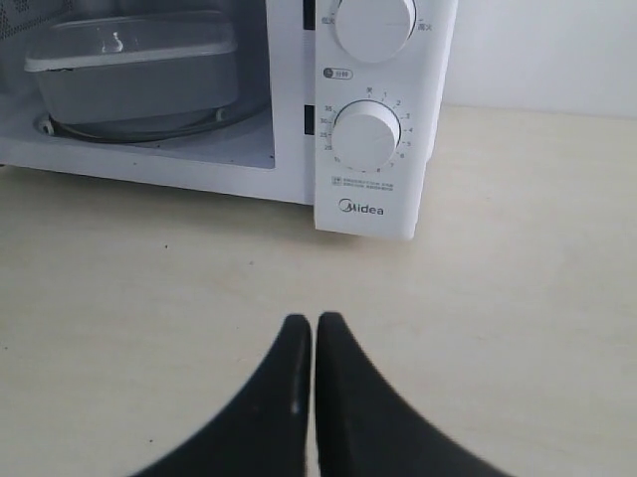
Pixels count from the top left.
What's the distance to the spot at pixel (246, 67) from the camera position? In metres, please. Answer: ~0.494 metres.
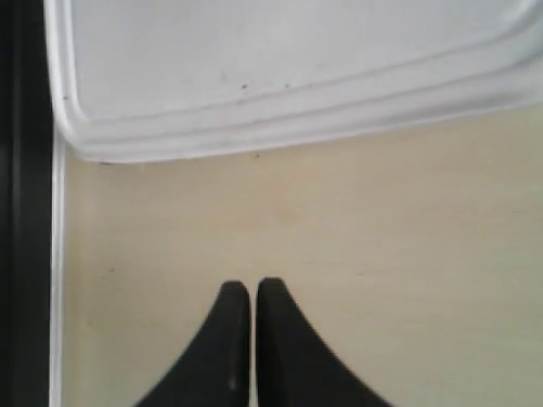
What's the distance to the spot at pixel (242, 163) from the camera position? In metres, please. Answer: ~0.232 metres.
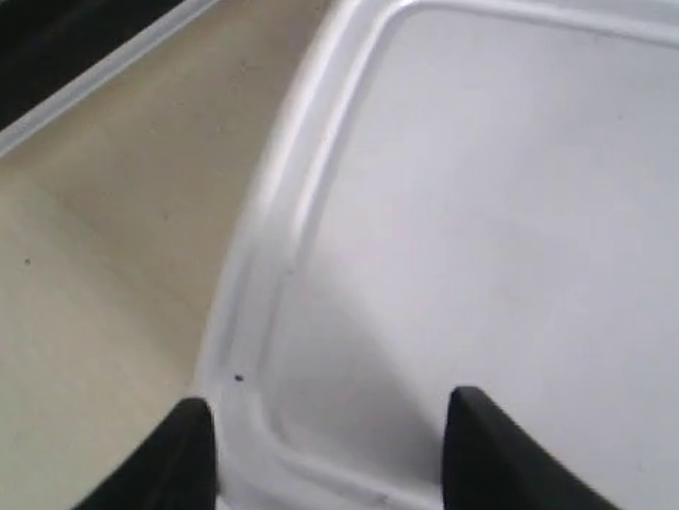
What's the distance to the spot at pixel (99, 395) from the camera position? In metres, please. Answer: ~0.193 metres.
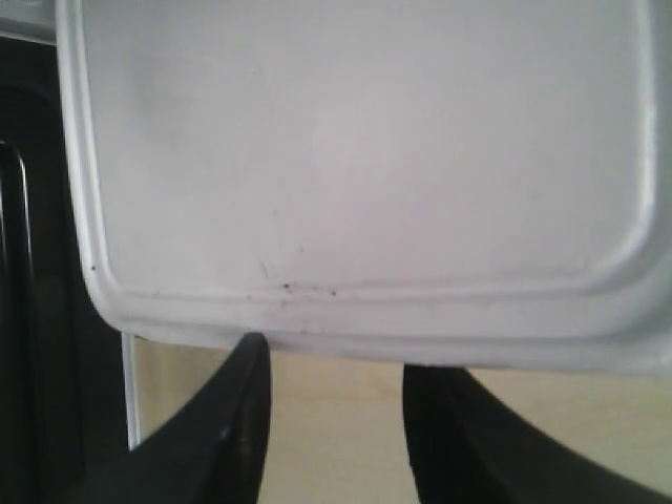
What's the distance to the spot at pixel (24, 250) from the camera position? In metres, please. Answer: ~0.230 metres.
